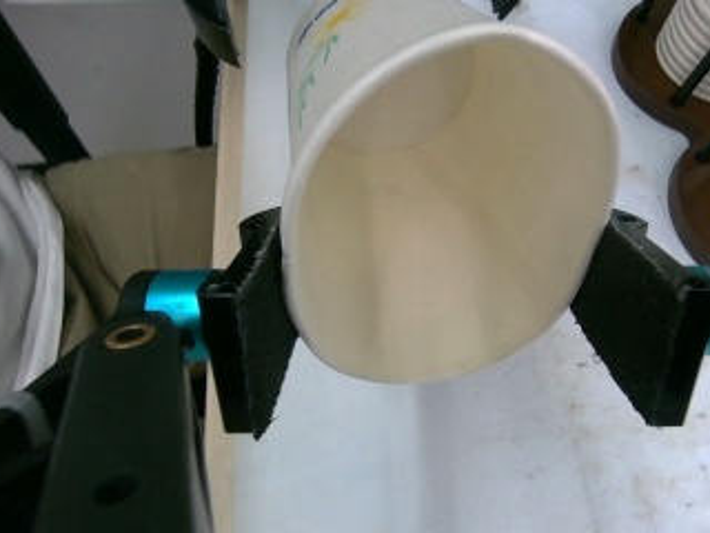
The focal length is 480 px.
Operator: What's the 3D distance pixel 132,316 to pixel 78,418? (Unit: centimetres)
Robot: 2.2 centimetres
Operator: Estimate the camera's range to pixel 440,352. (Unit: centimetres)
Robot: 10.7 centimetres
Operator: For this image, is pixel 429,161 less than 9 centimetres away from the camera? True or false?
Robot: false
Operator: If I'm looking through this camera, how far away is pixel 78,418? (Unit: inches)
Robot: 2.3 inches
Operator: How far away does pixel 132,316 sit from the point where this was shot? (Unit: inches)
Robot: 3.1 inches
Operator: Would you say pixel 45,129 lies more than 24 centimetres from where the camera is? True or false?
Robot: true
